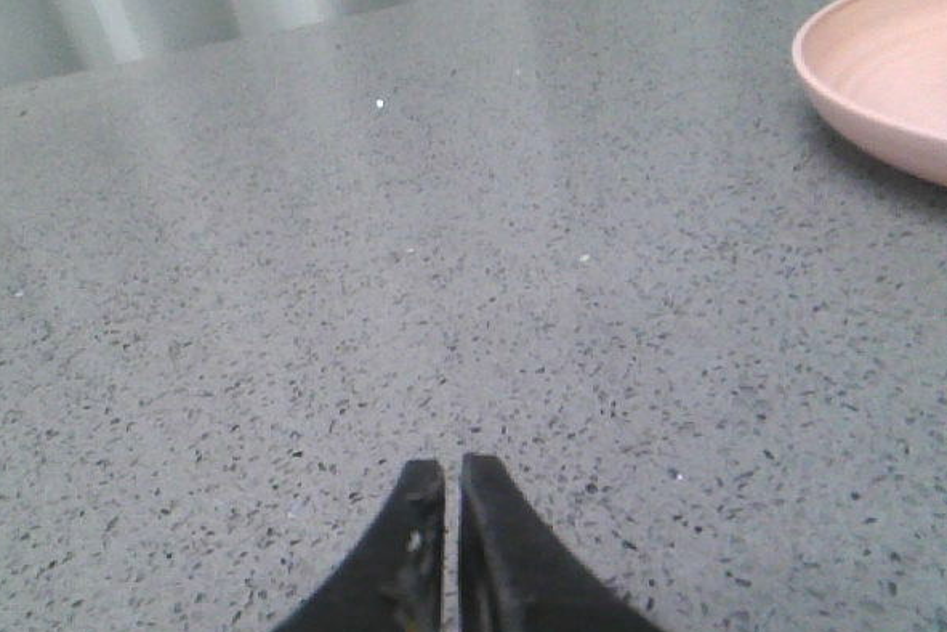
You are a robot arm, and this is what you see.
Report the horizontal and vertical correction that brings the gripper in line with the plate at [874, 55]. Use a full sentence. For the TCP to aim directly at the plate, the required in-plane correction is 17.6 centimeters to the right and 6.2 centimeters up.
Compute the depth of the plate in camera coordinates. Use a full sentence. From the viewpoint of this photo, the plate is 32.1 centimeters away.
